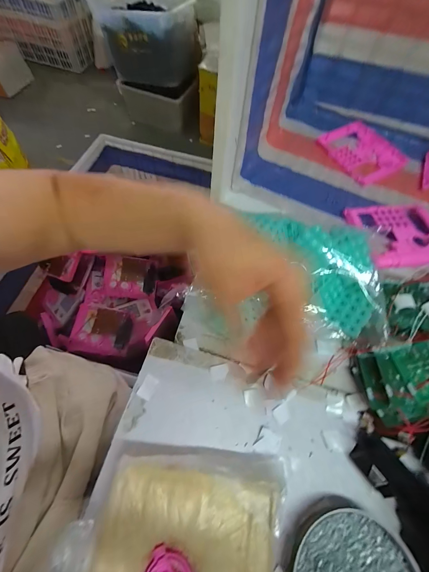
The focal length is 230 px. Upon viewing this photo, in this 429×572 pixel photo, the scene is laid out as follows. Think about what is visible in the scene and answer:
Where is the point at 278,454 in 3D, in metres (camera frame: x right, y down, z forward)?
(0.082, 0.215, 0.298)

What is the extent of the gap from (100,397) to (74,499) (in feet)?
0.423

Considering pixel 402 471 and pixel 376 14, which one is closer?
pixel 402 471

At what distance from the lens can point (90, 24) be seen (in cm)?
166.1

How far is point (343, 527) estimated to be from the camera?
270 mm

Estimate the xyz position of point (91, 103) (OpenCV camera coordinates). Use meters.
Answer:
(-0.922, -1.363, 1.754)

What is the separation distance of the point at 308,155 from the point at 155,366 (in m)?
0.567

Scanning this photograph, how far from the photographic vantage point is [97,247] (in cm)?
26.6

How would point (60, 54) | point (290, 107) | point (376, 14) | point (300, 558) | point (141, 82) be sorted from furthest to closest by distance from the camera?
point (60, 54), point (141, 82), point (290, 107), point (376, 14), point (300, 558)

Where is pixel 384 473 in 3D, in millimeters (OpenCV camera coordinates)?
(203, 224, 280)

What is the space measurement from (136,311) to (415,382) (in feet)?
2.270

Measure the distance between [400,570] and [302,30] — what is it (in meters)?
0.785

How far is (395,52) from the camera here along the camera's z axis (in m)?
0.478

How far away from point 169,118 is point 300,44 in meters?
1.398

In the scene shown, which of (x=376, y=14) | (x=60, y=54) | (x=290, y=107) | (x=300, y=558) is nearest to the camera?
(x=300, y=558)

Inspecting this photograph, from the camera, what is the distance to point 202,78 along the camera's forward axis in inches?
50.03

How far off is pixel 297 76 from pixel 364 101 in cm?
16.7

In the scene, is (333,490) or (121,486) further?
(333,490)

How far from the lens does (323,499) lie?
284mm

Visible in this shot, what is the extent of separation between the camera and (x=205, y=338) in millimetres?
347

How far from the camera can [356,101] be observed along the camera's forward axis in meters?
0.556

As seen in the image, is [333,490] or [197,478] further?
[333,490]

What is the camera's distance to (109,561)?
0.757 ft
